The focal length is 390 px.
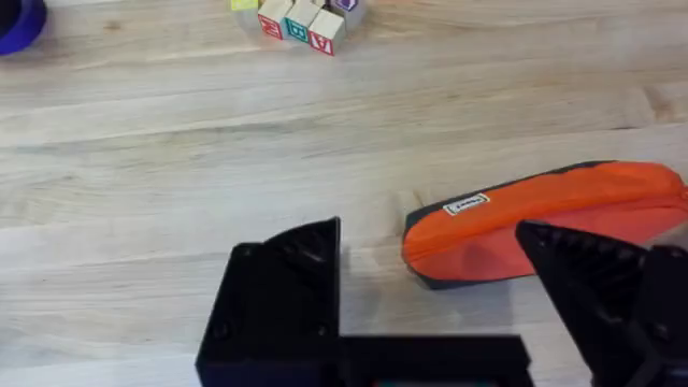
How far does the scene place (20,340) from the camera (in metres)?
0.374

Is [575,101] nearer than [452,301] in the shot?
No

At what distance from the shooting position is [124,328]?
0.373m

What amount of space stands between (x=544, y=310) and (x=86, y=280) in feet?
1.443

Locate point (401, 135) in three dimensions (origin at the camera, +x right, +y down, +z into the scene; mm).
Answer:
(64, -65, 413)

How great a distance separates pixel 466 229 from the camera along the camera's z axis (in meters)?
0.307

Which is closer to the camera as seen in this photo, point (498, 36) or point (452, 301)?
point (452, 301)

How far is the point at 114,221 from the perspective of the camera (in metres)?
0.402

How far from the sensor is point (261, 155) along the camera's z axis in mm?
415

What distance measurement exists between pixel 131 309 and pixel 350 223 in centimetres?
22.8

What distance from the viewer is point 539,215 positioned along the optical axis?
300mm

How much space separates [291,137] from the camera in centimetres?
41.9

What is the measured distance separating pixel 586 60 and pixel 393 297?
0.331 metres

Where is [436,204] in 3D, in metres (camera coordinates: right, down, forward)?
(0.094, 0.007, 0.381)

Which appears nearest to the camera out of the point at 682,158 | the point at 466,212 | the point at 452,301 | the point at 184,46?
the point at 466,212

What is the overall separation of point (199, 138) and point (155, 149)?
4.9 centimetres

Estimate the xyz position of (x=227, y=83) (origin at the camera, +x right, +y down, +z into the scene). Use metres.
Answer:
(-0.128, -0.129, 0.441)

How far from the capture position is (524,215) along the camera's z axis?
0.300m

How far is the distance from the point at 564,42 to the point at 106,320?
1.830ft

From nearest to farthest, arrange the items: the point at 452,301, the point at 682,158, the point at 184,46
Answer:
the point at 452,301, the point at 682,158, the point at 184,46

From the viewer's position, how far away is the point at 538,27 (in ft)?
1.446

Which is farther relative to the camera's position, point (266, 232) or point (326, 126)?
point (326, 126)
